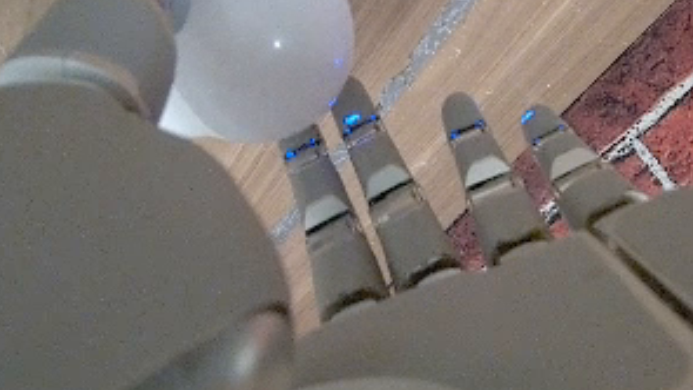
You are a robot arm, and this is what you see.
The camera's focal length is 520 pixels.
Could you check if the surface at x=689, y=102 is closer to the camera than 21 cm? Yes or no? no
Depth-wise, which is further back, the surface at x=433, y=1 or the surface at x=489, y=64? surface at x=489, y=64
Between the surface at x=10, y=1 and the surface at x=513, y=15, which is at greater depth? surface at x=513, y=15
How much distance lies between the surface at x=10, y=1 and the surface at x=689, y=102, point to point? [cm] 44.9
